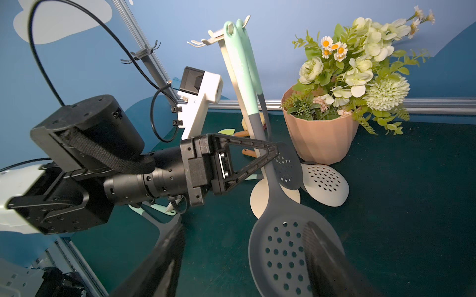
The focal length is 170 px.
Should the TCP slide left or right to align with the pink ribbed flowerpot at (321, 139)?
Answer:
right
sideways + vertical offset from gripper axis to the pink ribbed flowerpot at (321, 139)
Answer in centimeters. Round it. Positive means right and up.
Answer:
[20, -10]
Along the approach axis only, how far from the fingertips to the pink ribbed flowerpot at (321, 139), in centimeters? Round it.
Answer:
30
